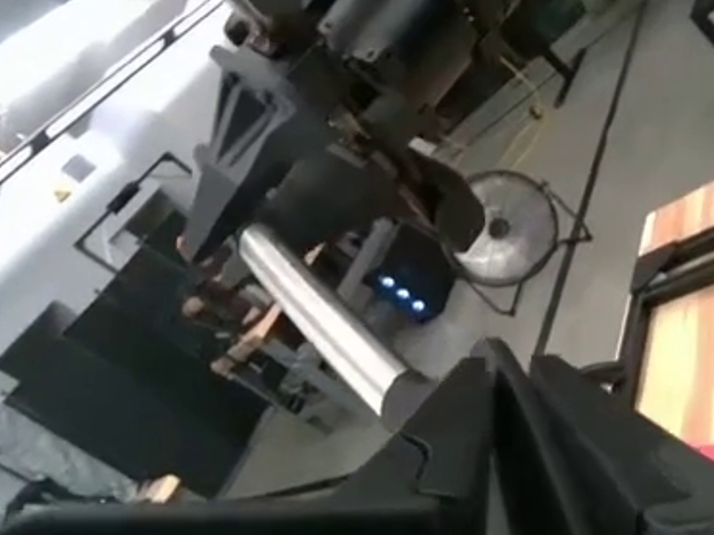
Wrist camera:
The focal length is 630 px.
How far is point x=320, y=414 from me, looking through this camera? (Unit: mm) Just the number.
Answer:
4208
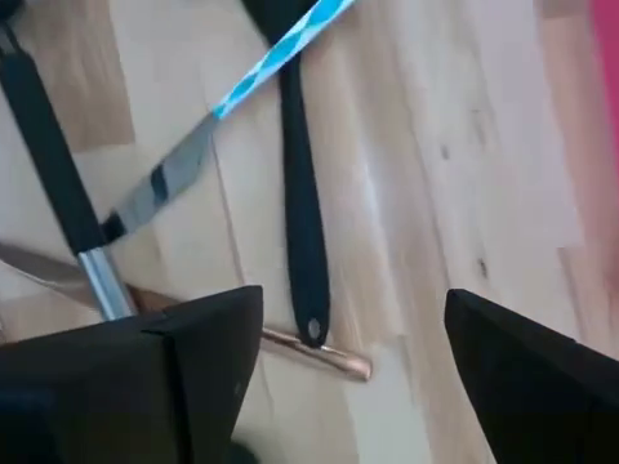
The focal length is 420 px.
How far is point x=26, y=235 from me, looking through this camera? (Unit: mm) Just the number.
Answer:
236
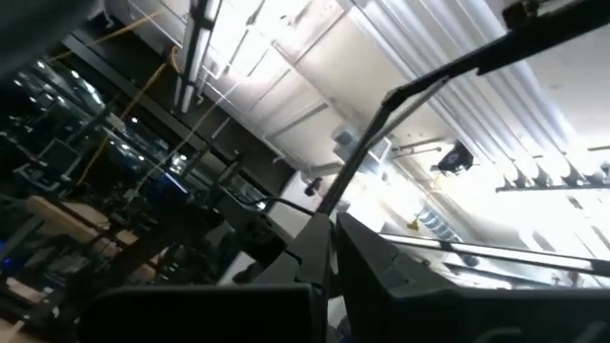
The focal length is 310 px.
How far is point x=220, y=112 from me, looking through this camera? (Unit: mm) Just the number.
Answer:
5432
